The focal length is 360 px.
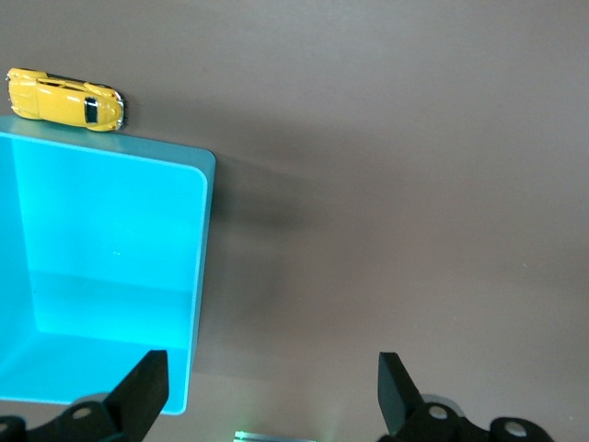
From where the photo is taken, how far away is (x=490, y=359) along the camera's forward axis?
56.3cm

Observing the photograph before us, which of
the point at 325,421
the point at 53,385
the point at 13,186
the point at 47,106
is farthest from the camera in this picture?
the point at 325,421

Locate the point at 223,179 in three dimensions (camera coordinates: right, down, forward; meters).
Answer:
(-0.087, -0.054, 0.419)

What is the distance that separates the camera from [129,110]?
0.383 metres

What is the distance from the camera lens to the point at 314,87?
1.248 ft

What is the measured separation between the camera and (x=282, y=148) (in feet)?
1.334

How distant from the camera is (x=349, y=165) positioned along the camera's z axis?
1.373ft

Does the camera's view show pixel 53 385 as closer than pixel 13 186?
No

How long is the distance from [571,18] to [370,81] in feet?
0.691

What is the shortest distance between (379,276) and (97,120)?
38.4cm

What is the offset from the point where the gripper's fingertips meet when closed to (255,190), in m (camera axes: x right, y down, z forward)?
(-0.040, -0.104, 0.262)

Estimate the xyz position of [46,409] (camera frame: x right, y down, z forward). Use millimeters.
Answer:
(-403, 296, 568)

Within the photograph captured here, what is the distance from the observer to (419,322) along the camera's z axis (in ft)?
1.721

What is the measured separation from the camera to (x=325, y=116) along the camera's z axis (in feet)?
1.291

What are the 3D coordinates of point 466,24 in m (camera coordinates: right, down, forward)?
(0.172, -0.205, 0.360)

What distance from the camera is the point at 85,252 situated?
450mm

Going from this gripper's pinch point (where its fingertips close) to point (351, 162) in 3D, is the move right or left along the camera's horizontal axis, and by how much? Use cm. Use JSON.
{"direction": "right", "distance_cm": 7.3}

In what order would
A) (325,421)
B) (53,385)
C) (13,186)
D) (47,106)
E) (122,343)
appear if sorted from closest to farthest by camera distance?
1. (47,106)
2. (13,186)
3. (53,385)
4. (122,343)
5. (325,421)

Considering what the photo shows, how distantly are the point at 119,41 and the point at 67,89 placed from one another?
2.75 inches

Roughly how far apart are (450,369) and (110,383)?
0.500 m

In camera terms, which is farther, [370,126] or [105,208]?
[105,208]

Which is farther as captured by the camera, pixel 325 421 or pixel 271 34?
pixel 325 421

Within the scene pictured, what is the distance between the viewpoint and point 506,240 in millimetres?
471

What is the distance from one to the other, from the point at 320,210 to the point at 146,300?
267 mm

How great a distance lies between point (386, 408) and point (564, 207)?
45.4 cm

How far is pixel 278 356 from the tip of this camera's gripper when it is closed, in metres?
0.402

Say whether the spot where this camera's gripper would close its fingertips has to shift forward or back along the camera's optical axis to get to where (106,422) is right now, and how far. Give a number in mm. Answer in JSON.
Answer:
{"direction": "back", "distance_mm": 65}
